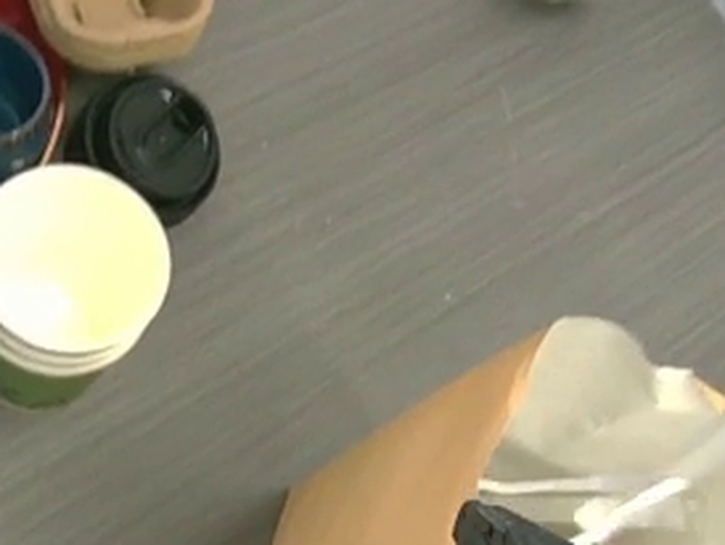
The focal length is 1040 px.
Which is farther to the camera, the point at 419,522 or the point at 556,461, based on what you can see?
the point at 556,461

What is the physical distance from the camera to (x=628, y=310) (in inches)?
29.36

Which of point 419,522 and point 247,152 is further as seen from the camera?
point 247,152

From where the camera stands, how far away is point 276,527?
0.57 metres

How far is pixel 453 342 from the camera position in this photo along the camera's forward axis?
67.9 cm

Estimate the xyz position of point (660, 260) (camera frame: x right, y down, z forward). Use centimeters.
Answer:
(20.3, -0.6, 77.7)

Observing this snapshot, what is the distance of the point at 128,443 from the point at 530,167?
35.6cm

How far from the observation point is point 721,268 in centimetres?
79.6

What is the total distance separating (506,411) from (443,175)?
40.1 cm

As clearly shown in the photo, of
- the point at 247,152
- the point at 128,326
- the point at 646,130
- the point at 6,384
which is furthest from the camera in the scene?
the point at 646,130

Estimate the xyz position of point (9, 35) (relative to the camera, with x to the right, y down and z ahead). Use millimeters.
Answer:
(-196, -132, 569)

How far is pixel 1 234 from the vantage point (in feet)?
1.43

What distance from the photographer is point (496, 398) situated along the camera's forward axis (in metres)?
0.36

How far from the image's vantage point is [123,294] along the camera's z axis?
1.472 ft

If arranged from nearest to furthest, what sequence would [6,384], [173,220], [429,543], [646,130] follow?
[429,543] → [6,384] → [173,220] → [646,130]

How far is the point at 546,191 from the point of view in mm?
762

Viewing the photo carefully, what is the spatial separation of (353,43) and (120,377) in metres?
0.30

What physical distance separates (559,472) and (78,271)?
8.80 inches

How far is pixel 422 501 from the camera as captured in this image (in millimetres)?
369

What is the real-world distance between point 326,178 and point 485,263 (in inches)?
4.70

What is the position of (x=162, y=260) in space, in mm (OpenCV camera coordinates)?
(-89, -6, 463)

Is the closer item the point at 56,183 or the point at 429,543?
the point at 429,543

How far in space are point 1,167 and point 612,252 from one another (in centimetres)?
42.2
